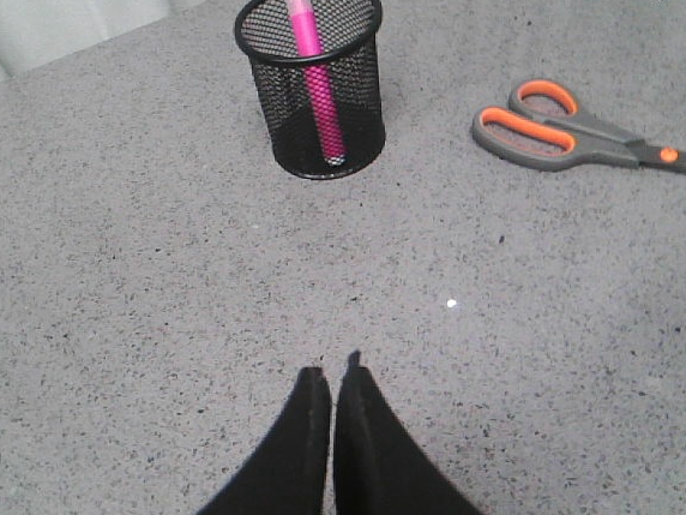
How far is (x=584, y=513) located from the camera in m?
0.259

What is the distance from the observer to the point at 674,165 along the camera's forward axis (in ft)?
1.193

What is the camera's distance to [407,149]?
15.99 inches

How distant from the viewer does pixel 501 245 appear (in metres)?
0.348

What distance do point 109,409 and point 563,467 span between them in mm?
223

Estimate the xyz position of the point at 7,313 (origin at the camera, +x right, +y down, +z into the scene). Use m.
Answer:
(-0.200, 0.034, 0.355)

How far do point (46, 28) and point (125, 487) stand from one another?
16.43 inches

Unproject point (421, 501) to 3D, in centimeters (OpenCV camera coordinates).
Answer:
(0.9, 2.9, 7.2)

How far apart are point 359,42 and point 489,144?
0.392 feet

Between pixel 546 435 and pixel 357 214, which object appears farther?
pixel 357 214

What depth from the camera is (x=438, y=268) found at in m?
0.343

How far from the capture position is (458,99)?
1.425 feet

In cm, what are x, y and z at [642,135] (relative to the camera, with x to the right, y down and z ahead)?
(19.6, -8.0, 39.1)

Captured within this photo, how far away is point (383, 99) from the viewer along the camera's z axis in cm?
44.2

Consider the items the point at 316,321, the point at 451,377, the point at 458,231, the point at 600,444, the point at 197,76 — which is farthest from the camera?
the point at 197,76

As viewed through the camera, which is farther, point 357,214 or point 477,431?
point 357,214

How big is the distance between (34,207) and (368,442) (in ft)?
1.298

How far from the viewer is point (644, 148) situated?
373 millimetres

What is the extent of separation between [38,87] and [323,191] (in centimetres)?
28.6

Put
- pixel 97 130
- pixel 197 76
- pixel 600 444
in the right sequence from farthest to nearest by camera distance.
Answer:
pixel 197 76 → pixel 97 130 → pixel 600 444

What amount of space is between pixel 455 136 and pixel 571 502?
241mm

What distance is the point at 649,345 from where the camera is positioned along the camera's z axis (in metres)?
0.302

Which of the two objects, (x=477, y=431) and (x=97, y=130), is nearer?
(x=477, y=431)
